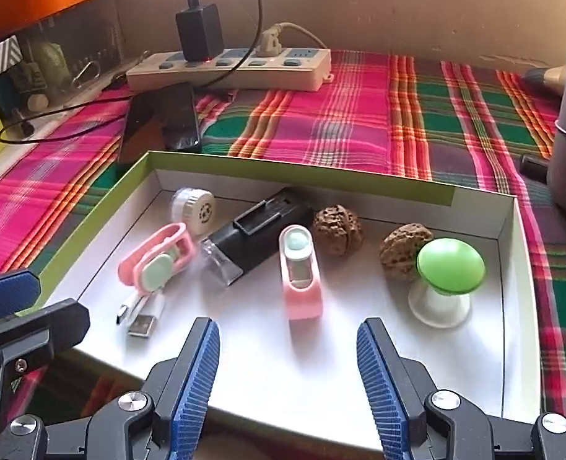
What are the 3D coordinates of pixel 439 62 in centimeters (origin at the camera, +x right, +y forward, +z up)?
(20.2, 43.0, 21.6)

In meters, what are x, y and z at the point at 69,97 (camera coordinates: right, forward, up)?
(-0.314, 0.473, 0.194)

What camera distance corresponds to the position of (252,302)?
0.197m

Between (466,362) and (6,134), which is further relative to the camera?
(6,134)

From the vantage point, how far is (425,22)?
1.442ft

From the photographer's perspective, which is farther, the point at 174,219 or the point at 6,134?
the point at 6,134

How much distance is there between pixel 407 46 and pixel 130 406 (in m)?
0.538

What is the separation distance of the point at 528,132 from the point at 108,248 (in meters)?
0.373

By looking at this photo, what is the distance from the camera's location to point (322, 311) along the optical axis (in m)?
0.179

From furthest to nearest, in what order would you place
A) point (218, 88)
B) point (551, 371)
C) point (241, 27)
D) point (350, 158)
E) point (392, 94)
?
point (241, 27) > point (218, 88) > point (392, 94) > point (350, 158) > point (551, 371)

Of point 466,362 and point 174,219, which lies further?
point 174,219

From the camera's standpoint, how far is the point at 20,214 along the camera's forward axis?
281 millimetres

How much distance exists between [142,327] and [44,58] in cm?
46.5

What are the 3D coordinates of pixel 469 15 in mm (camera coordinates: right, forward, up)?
(251, 411, 290)

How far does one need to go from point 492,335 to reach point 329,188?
12.5 centimetres

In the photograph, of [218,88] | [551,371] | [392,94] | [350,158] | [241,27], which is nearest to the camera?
[551,371]

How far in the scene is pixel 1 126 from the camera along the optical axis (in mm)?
392

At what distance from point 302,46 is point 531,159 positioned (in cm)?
33.4

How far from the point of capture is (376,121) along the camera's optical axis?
32.6 cm

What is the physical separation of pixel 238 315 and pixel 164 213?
0.103 meters

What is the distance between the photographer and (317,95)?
14.64 inches

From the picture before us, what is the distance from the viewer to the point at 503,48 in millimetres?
424

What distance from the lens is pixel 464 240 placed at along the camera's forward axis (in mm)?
211
